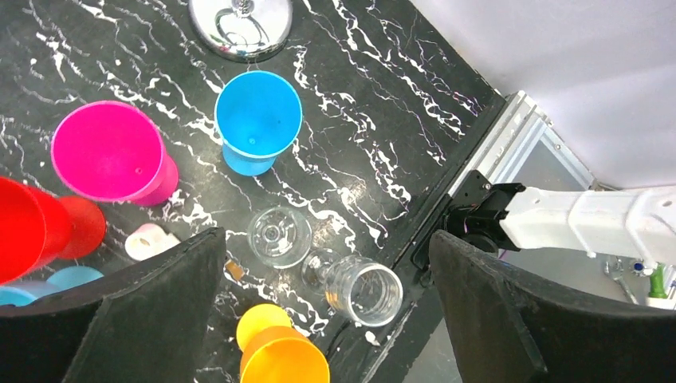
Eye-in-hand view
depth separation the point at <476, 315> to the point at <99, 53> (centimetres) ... 33
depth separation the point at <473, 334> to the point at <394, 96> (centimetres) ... 46
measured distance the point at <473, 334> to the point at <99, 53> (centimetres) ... 53
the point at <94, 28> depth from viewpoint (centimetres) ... 44
